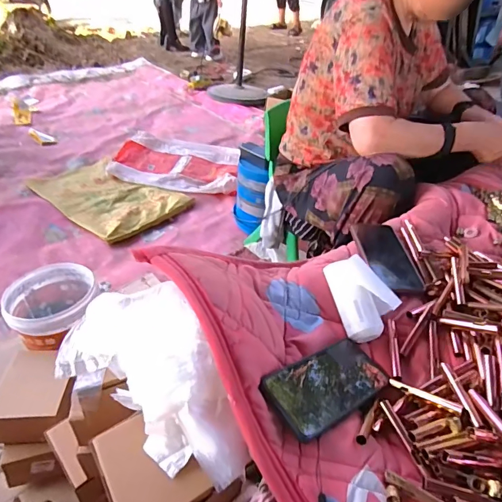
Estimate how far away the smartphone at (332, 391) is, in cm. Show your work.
Edges: (277, 414), (367, 354)
Actual size across the view ≈ 12.1 cm
Size in the image = √((367 − 277)² + (414 − 354)²) = 108 px
Focal length ≈ 410 px
Depth = focal length × actual size ÷ size in the image = 410 × 12.1 ÷ 108 = 45.9 cm
